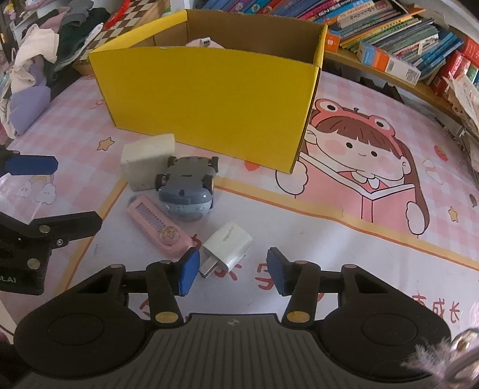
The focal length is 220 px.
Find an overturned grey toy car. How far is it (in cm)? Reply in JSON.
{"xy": [187, 188], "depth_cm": 15.4}
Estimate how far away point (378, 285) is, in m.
0.065
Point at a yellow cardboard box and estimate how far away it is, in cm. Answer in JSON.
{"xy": [210, 99], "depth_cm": 17.9}
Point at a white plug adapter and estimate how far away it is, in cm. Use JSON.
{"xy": [227, 245], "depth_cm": 15.5}
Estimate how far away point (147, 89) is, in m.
0.192
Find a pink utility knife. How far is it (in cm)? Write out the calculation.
Pixel: (160, 229)
Edges: (147, 238), (169, 218)
Span in pixels = √((169 − 147)² + (238 − 218)²) = 30 px
Actual span ≈ 2.4 cm
Distance = focal length × actual span ÷ span in pixels = 220 × 2.4 ÷ 30 = 17.6 cm
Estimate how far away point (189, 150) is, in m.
0.240
